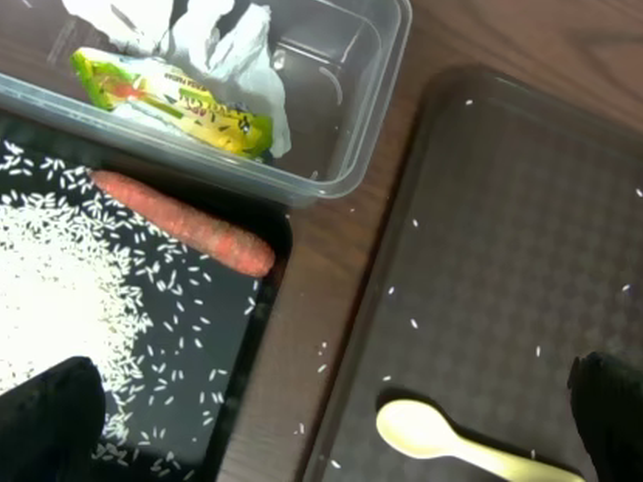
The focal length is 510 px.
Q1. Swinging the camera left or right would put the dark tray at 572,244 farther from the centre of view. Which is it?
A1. left

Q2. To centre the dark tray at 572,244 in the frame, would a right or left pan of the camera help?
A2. right

